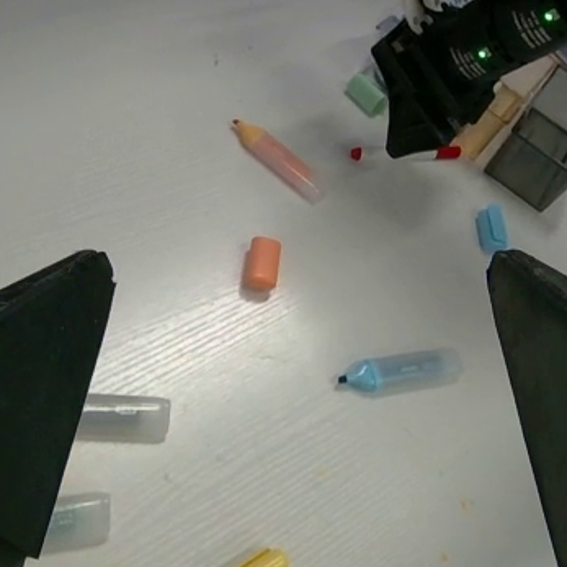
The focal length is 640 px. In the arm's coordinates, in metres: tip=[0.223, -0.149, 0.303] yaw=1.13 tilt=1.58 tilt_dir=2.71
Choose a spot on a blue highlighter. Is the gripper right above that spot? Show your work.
Blue highlighter: at (401, 370)
Where the gripper would land: (152, 529)
Offset right in the image: about 0.161 m
Offset up in the image: about 0.117 m
Image right, in the arm's axes = (cos(yaw), sin(yaw)) = (cos(1.13), sin(1.13)) = (0.427, 0.904)
Image up, in the arm's axes = (-sin(yaw), cos(yaw)) = (-0.904, 0.427)
Move = offset right * image right + offset up * image up = 0.161 * (0.427, 0.904) + 0.117 * (-0.904, 0.427) = (-0.037, 0.196) m
Goal = tip + move = (0.223, -0.149) + (-0.037, 0.196) = (0.186, 0.047) m
Distance to move = sqrt((-0.037)^2 + 0.196^2) = 0.199 m
Lined up (within 0.02 m)? 0.199 >= 0.02, so no
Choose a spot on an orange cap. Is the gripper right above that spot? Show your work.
Orange cap: at (263, 262)
Where the gripper would land: (152, 529)
Offset right in the image: about 0.051 m
Offset up in the image: about 0.181 m
Image right, in the arm's axes = (cos(yaw), sin(yaw)) = (cos(1.13), sin(1.13)) = (0.427, 0.904)
Image up, in the arm's axes = (-sin(yaw), cos(yaw)) = (-0.904, 0.427)
Move = offset right * image right + offset up * image up = 0.051 * (0.427, 0.904) + 0.181 * (-0.904, 0.427) = (-0.142, 0.123) m
Goal = tip + move = (0.223, -0.149) + (-0.142, 0.123) = (0.081, -0.026) m
Distance to move = sqrt((-0.142)^2 + 0.123^2) = 0.188 m
Lined up (within 0.02 m)? 0.188 >= 0.02, so no
